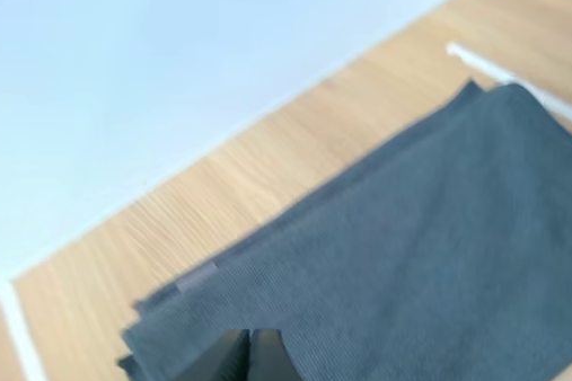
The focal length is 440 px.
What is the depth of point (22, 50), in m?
0.26
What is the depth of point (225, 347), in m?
0.11
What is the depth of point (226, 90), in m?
0.37
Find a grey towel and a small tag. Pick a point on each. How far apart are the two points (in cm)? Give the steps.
Grey towel: at (442, 277), depth ≈ 29.3 cm
Small tag: at (190, 283), depth ≈ 29.9 cm
Offset across the image ≈ 17.1 cm
Depth offset = 29.9 - 29.3 = 0.6 cm
Total distance = sqrt(offset across the image^2 + depth offset^2) = sqrt(17.1^2 + 0.6^2) = 17.1 cm
